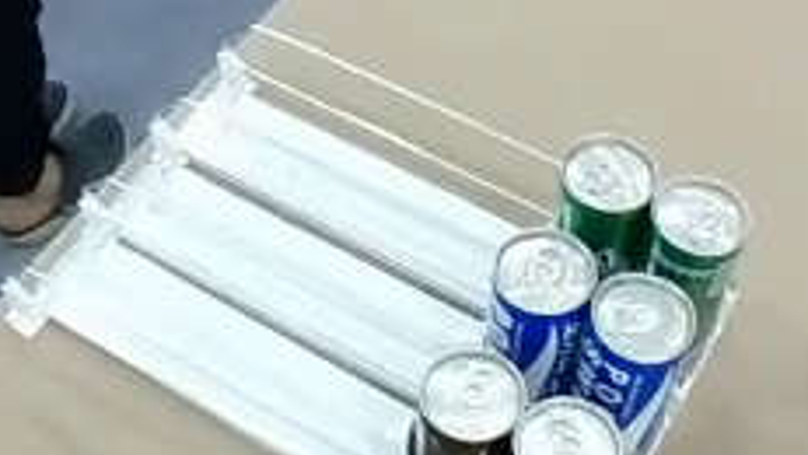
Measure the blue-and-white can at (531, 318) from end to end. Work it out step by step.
Real span ≈ 7.0 cm
Endpoints: (518, 367), (556, 232)
Span in pixels = √((556 − 518)² + (367 − 232)²) = 140 px
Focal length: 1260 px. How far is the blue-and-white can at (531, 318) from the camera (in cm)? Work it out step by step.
Distance from the camera = focal length × real span ÷ span in pixels = 1260 × 7.0 ÷ 140 = 63.0 cm
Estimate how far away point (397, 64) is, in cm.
87.5
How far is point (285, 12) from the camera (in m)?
0.91
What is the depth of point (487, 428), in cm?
58.7
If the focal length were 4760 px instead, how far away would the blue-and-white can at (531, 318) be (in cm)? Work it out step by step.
Distance from the camera = focal length × real span ÷ span in pixels = 4760 × 7.0 ÷ 140 = 238.0 cm
